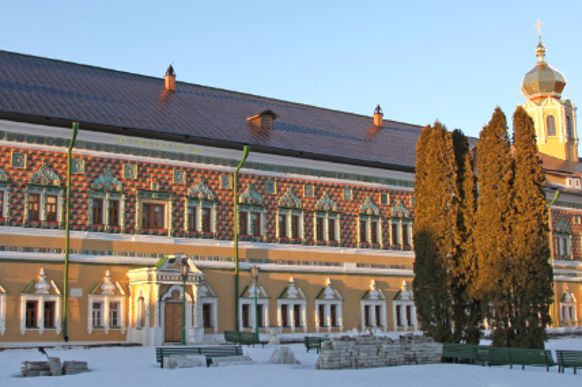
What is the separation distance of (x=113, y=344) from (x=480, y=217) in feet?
45.7

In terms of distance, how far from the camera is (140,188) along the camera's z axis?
31.8 meters

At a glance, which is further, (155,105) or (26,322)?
(155,105)

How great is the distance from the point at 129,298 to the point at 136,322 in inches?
39.1

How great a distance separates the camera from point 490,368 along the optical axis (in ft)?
75.1

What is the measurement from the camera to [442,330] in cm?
2596

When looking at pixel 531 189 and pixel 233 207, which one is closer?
pixel 531 189

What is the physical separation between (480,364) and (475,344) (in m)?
1.31

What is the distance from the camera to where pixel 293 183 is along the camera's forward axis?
3660cm

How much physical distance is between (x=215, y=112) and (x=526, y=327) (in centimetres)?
1809

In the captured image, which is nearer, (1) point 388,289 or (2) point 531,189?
(2) point 531,189

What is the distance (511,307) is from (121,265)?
47.1ft

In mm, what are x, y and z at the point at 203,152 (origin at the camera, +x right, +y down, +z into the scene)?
(-3596, -1670, 33649)

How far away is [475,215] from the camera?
26.0 metres

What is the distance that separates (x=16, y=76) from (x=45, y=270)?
26.9 feet

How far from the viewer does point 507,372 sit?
2148 centimetres

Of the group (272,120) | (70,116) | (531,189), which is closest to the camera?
(531,189)

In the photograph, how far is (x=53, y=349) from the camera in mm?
27718

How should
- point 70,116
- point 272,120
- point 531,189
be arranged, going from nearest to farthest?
point 531,189 → point 70,116 → point 272,120

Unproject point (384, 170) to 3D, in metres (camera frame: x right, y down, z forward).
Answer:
(4.37, -1.10, 39.43)

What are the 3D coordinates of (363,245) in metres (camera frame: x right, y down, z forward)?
(3.34, 2.38, 38.63)

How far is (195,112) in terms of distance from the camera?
36327 mm

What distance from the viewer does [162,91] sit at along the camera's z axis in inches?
1462
